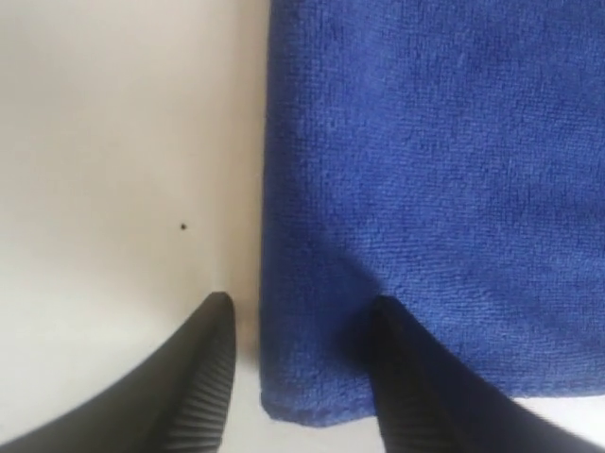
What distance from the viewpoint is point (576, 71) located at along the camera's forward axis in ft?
0.433

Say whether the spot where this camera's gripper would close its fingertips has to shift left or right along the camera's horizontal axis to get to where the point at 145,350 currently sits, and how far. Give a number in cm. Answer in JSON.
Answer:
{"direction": "left", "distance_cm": 4.2}

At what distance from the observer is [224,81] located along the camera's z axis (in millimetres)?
121

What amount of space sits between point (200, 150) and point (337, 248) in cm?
4.4

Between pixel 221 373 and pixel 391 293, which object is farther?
pixel 391 293

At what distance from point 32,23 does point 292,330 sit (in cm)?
9.7

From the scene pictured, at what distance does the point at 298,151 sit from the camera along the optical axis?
0.112 meters

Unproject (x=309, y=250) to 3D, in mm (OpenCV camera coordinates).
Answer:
(2, 11, 114)

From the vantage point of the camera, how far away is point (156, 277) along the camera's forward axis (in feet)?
0.413

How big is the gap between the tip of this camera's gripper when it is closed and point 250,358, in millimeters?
23

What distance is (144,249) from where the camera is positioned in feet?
0.408

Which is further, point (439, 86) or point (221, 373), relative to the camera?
point (439, 86)

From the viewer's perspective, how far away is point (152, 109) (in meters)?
0.120

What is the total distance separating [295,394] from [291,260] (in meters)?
0.033

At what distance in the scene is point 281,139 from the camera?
0.371ft

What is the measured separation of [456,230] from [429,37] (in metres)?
0.052

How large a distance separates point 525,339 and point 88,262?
0.400 feet

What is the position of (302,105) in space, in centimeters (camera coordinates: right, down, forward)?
(0.0, -2.4, 11.1)

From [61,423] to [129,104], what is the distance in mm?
78

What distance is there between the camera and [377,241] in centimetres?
12.0

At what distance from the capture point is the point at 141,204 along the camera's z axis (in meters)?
0.123

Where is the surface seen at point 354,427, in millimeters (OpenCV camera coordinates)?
(16, 67, 141)

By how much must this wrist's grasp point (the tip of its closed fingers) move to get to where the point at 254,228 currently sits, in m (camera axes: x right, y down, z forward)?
(-0.012, -0.025, 0.008)

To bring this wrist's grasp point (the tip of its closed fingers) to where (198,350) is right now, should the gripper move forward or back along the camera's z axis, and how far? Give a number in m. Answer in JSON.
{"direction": "back", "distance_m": 0.033}
